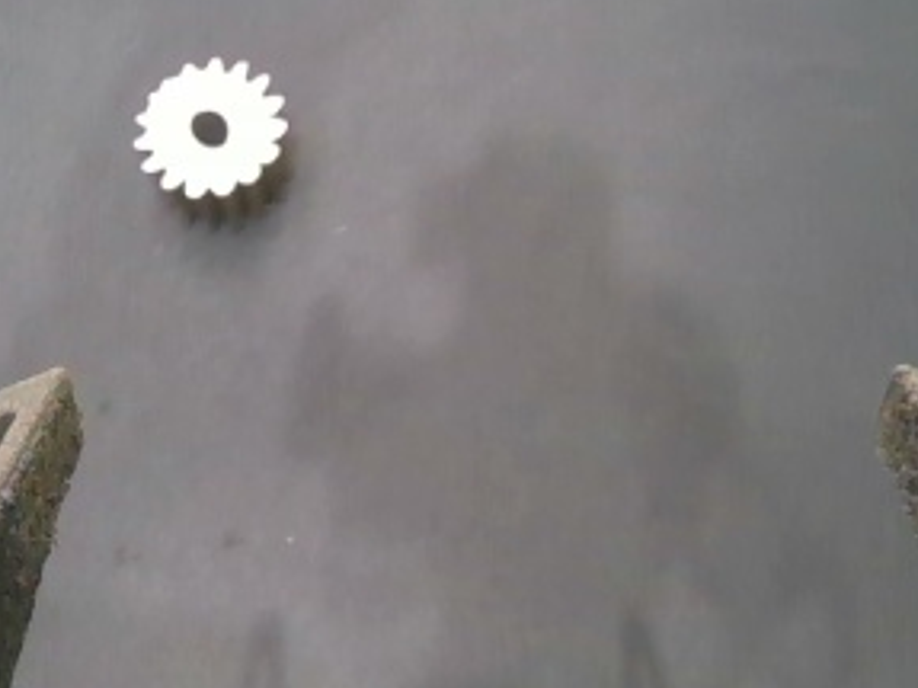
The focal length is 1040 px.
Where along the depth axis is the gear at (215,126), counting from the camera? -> Roughly 31.4 centimetres.
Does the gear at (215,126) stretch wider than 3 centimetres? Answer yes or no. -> Yes
